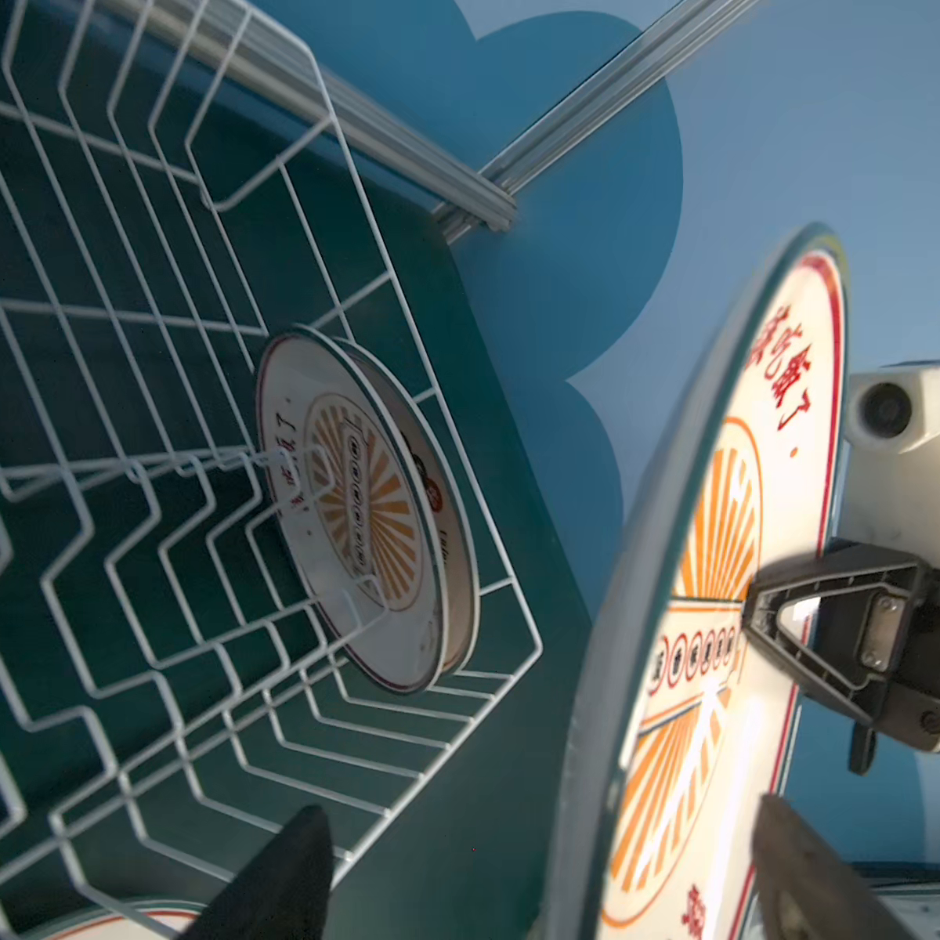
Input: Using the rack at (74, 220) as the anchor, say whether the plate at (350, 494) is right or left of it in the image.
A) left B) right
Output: B)
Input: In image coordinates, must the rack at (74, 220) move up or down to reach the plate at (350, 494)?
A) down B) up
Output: A)
